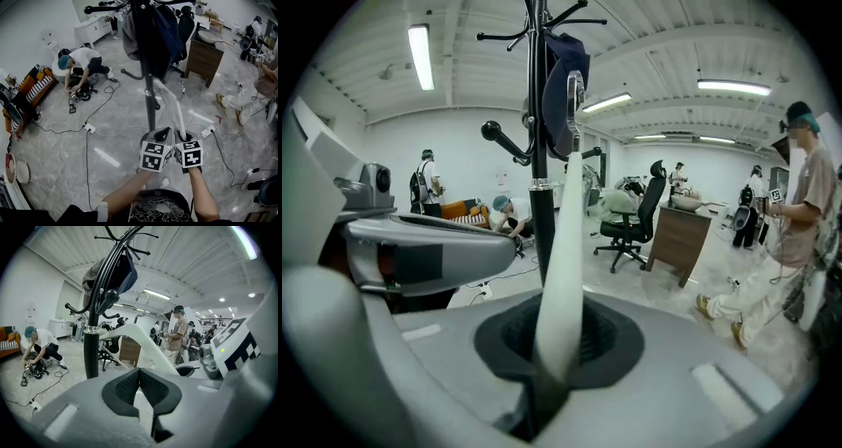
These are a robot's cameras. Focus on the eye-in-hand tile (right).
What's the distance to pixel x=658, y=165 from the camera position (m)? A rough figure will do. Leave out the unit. 1.09
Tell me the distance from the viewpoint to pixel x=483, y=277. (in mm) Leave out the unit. 74
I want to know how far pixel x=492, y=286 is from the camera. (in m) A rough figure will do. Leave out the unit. 1.24
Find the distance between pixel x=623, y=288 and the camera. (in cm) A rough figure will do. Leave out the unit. 118
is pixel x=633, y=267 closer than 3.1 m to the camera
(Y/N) Y
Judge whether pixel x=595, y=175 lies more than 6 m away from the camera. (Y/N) N
